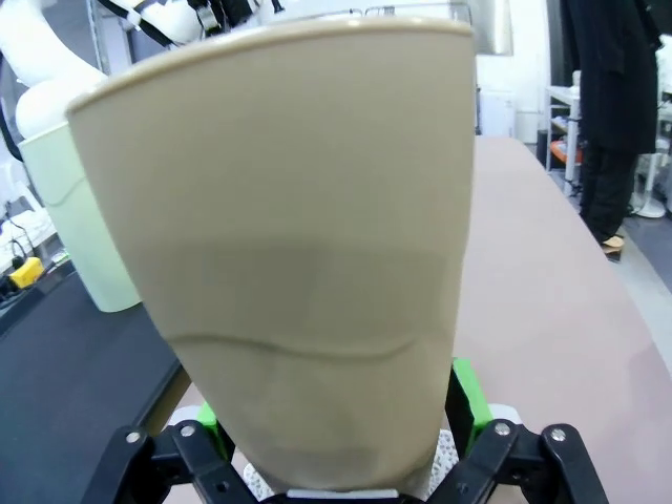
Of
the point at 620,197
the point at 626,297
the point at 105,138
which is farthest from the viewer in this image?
the point at 620,197

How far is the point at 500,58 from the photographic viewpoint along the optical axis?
121.09 inches

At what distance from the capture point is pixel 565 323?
0.666 feet

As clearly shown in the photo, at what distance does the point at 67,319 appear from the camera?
275mm

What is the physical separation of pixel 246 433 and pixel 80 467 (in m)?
0.144

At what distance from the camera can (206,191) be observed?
0.190ft

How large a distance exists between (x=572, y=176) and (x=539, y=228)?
2492 millimetres

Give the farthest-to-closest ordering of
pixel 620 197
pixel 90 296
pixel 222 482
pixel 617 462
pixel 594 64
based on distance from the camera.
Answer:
pixel 620 197 → pixel 594 64 → pixel 90 296 → pixel 617 462 → pixel 222 482

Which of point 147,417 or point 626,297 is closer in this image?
point 147,417

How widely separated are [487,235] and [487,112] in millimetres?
3402

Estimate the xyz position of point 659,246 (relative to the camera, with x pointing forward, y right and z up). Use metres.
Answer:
(1.670, 1.864, 0.093)

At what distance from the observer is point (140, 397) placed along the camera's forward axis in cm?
19.4

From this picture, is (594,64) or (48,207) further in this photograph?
(594,64)

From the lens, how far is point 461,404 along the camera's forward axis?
0.370 feet

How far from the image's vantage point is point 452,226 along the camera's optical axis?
6.5cm

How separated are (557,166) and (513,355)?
306.1 cm

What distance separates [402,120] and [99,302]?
311 millimetres

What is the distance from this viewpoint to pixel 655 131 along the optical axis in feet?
4.067

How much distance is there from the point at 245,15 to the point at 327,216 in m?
0.531

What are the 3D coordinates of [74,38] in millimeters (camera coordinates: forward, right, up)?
(2320, -2340, 1960)

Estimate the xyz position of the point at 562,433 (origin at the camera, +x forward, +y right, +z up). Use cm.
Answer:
(8.5, 6.1, -4.7)

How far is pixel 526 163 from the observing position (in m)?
0.460
